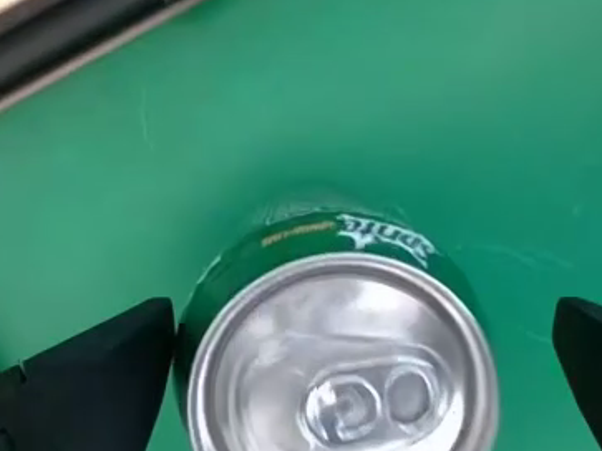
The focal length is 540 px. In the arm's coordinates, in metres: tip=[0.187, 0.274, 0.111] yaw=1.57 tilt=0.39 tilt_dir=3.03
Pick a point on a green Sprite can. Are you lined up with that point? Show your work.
Green Sprite can: at (337, 390)
Spot straight below the gripper: (366, 322)
Offset right in the image ≈ -0.007 m
Offset up in the image ≈ -0.011 m
Image right, in the arm's axes = (cos(yaw), sin(yaw)) = (cos(1.57), sin(1.57)) = (0.001, 1.000)
Image up, in the arm's axes = (-sin(yaw), cos(yaw)) = (-1.000, 0.001)
Move = offset right · image right + offset up · image up = -0.007 · (0.001, 1.000) + (-0.011) · (-1.000, 0.001) = (0.011, -0.007) m
Goal = tip + move = (0.187, 0.274) + (0.011, -0.007) = (0.198, 0.267) m
Distance to move = √(0.011² + (-0.007)²) = 0.013 m
Lined up (within 0.02 m)? 0.013 < 0.02, so yes
